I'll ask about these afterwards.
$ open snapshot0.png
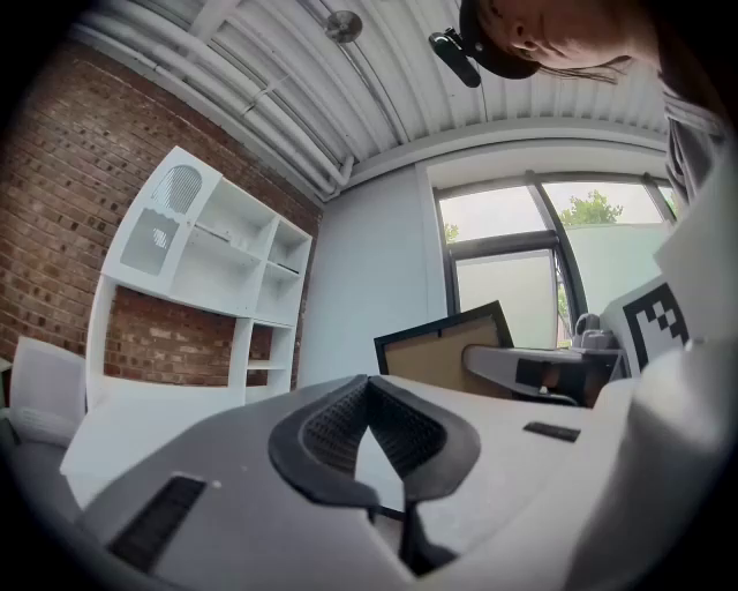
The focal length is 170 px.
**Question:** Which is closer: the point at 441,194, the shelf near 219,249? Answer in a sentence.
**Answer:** The shelf near 219,249 is nearer the lens.

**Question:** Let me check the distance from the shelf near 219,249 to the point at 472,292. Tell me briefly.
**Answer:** Roughly 1665 millimeters in a straight line.

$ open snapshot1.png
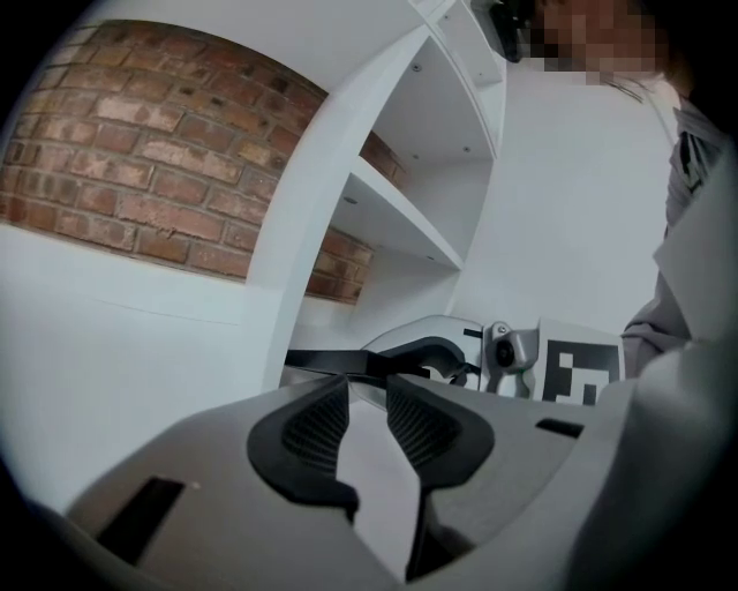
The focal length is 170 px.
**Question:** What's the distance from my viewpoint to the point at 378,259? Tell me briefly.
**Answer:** About 426 millimeters from the camera.

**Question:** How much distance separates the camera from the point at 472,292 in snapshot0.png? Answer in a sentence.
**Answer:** I'd say 1206 millimeters.

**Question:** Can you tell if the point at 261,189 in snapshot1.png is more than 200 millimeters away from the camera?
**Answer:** Yes.

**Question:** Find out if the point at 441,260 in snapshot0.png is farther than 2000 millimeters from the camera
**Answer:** No.

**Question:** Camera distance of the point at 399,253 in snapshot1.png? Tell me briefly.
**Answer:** 381 millimeters.

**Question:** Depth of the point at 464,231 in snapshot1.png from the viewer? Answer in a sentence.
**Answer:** I'd say 290 millimeters.

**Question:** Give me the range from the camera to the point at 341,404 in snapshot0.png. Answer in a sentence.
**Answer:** It's 77 millimeters away.

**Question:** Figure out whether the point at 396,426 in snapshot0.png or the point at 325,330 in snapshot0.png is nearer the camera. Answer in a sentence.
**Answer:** The point at 396,426 in snapshot0.png is nearer the lens.

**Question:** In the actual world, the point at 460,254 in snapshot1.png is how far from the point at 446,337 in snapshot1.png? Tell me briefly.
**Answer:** roughly 219 millimeters

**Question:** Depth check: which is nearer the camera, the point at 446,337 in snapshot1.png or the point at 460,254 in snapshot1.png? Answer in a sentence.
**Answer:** The point at 446,337 in snapshot1.png sits closer.

